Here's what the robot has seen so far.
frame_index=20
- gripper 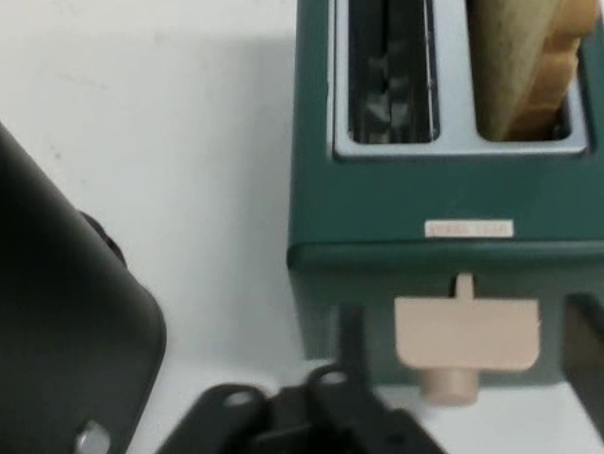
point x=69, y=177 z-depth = 499 millimeters.
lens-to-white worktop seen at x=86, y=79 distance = 536 millimeters.
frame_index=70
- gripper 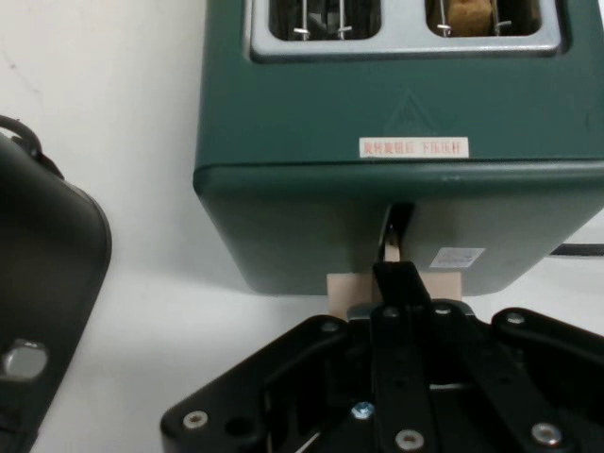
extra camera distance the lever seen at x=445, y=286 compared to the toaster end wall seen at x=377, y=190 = 48 millimeters.
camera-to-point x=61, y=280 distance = 275 millimeters.
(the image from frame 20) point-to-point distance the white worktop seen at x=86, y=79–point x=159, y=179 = 96 millimeters.
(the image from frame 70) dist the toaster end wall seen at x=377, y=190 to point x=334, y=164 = 14 millimeters.
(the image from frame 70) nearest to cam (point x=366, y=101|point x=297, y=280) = Point x=366, y=101.
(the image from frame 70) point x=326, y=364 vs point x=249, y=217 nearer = Point x=326, y=364.
